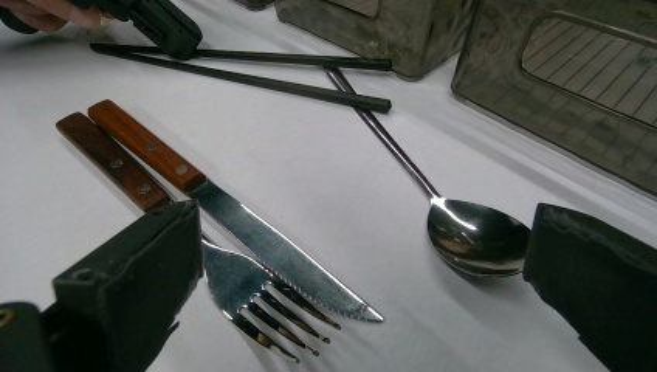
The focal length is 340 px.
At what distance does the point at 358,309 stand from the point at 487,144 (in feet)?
0.385

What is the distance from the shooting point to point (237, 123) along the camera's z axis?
20.4cm

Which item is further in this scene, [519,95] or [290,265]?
[519,95]

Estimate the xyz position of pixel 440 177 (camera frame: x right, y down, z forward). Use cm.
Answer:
(5.7, -0.4, 17.2)

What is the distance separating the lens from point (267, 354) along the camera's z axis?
0.120 meters

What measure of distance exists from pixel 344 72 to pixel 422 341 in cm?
17.9

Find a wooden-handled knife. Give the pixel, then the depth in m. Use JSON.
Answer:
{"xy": [264, 241], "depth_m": 0.150}

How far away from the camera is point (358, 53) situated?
0.243 m

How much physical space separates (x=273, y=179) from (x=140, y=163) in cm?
7.0

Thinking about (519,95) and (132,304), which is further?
(519,95)

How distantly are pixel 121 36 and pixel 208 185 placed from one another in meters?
0.207

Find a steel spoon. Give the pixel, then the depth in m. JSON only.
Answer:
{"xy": [473, 236], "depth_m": 0.138}

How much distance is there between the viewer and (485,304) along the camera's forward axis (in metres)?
0.129

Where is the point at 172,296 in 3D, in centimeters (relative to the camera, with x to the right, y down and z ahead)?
(-3.3, 2.3, 7.0)

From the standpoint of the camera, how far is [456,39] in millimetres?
232

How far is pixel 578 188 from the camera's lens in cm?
16.4

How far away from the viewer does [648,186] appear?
6.19 inches

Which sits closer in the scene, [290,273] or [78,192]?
[290,273]

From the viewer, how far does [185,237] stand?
0.240 feet
